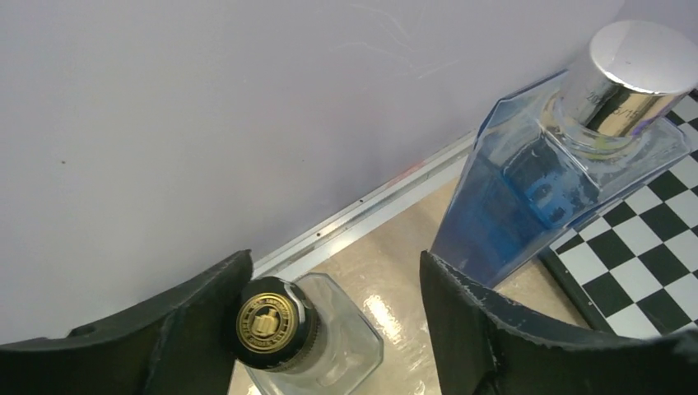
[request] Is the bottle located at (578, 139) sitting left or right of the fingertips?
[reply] right
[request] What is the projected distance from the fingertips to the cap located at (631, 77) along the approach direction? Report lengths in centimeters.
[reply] 1.9
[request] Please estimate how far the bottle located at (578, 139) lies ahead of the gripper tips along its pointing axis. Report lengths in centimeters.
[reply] 2.1
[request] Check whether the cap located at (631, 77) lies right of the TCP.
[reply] yes
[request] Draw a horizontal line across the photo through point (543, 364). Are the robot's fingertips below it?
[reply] no
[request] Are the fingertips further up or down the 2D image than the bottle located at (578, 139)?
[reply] down
